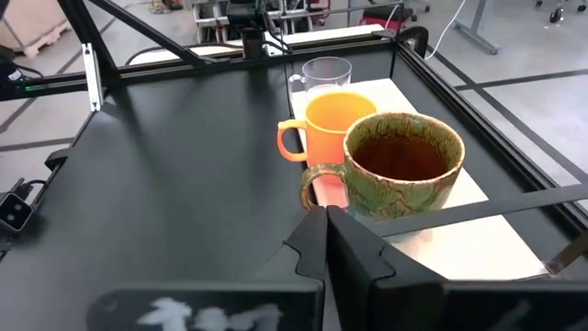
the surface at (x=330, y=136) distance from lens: 31.9 cm
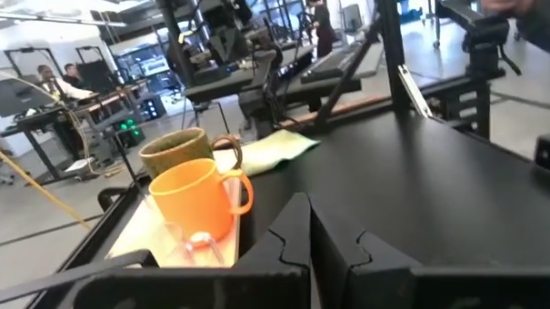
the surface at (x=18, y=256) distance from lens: 226.3 cm
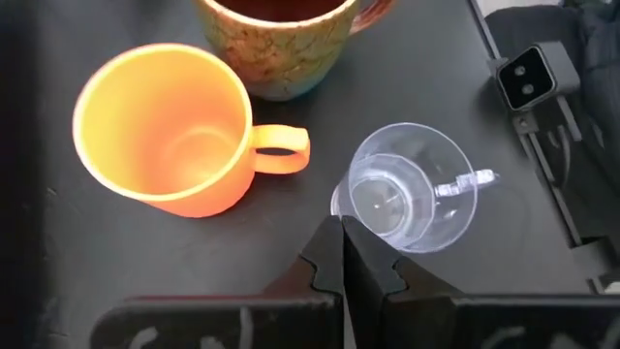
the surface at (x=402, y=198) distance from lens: 22.1 cm
